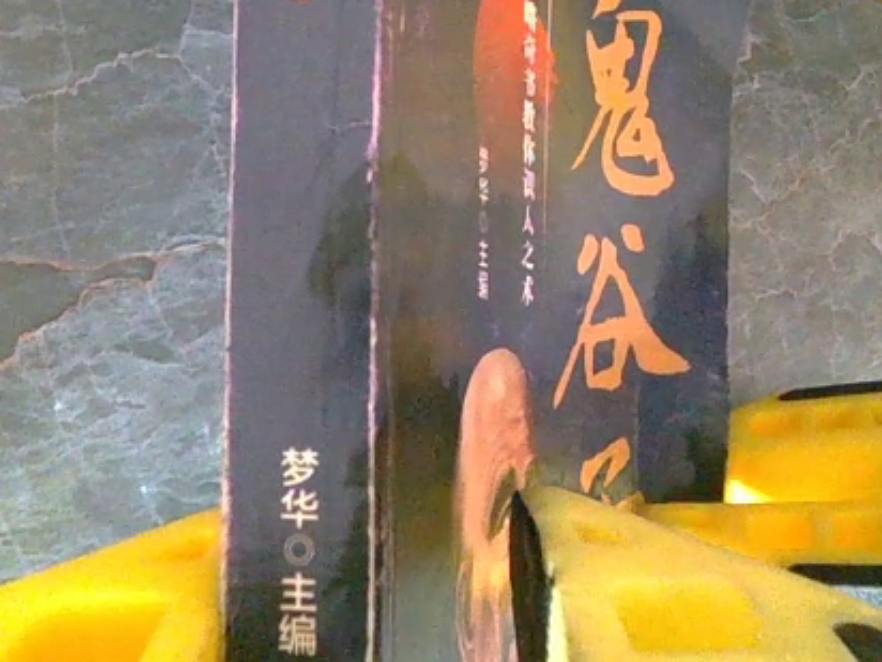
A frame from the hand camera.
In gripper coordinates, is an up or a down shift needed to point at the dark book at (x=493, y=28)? up
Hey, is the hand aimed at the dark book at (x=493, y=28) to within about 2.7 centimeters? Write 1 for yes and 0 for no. 0
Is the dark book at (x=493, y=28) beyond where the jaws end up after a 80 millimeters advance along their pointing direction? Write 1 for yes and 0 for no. 0
